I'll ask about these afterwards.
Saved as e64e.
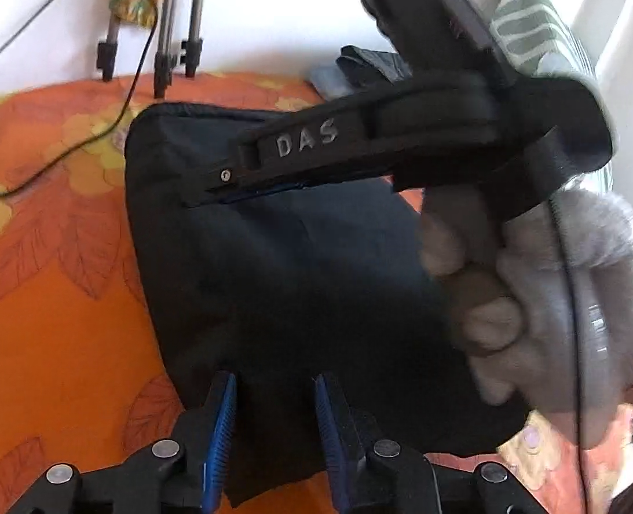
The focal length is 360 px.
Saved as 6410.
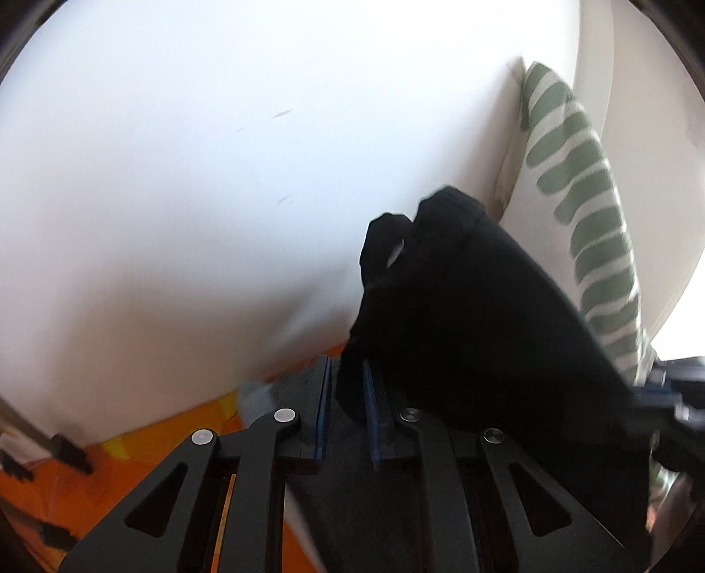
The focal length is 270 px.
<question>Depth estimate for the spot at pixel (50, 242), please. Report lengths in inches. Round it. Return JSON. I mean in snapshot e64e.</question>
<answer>{"estimate_in": 7}</answer>
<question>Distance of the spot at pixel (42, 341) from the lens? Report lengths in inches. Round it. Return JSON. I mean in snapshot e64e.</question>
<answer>{"estimate_in": 5}</answer>
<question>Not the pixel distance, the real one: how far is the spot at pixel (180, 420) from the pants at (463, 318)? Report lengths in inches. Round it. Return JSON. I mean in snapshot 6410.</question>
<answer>{"estimate_in": 9}</answer>
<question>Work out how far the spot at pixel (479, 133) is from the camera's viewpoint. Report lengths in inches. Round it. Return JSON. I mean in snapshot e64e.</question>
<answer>{"estimate_in": 3}</answer>
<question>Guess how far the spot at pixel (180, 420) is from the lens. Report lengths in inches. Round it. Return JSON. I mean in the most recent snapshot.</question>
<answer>{"estimate_in": 7}</answer>
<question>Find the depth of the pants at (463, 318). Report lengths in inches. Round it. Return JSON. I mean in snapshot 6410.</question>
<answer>{"estimate_in": 4}</answer>
